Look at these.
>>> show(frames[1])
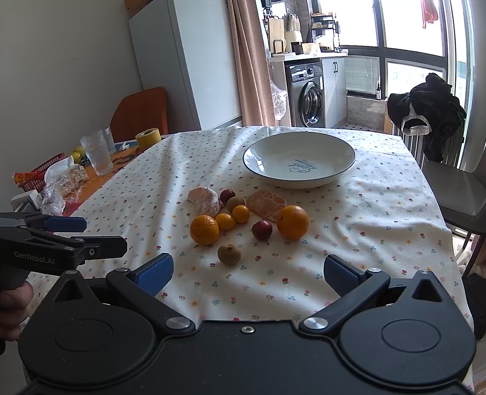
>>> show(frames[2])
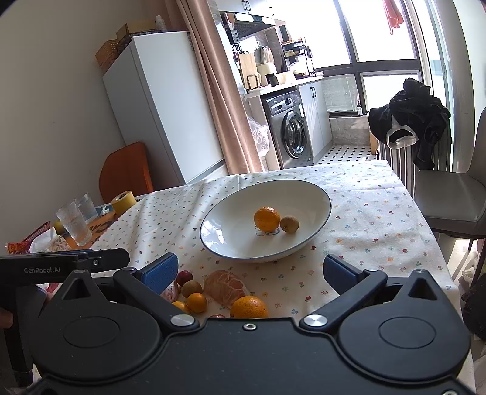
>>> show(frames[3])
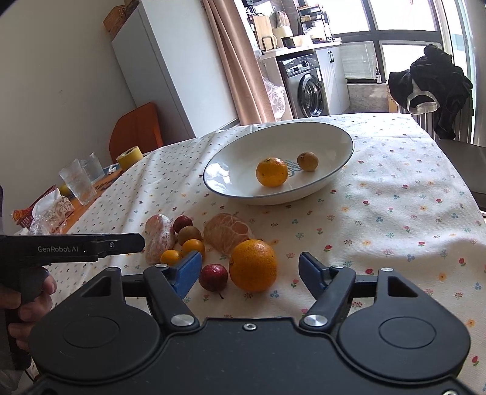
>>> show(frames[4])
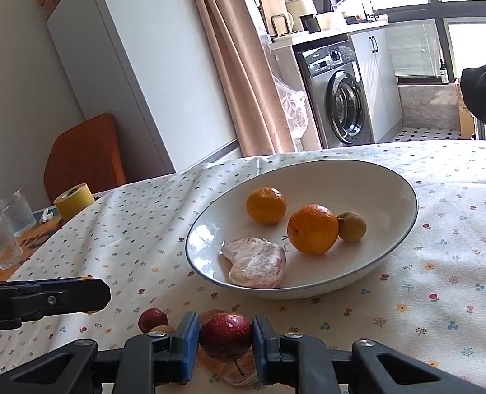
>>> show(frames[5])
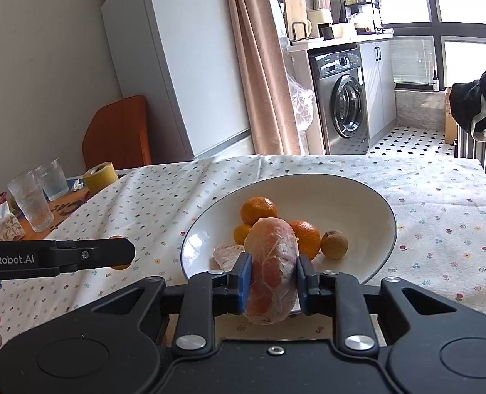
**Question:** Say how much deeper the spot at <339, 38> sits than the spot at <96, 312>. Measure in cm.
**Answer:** 156

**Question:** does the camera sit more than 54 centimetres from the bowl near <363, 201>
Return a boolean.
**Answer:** False

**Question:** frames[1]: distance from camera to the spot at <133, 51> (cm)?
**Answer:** 123

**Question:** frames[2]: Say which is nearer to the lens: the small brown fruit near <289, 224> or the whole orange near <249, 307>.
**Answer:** whole orange

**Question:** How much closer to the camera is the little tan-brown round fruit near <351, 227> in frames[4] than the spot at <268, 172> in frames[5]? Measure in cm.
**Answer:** 20

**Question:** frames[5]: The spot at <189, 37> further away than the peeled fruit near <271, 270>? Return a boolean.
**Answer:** True

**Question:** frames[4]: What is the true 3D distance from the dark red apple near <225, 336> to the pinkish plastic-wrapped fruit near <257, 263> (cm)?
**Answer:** 14

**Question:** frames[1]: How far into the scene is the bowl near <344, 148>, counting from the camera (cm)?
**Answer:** 42

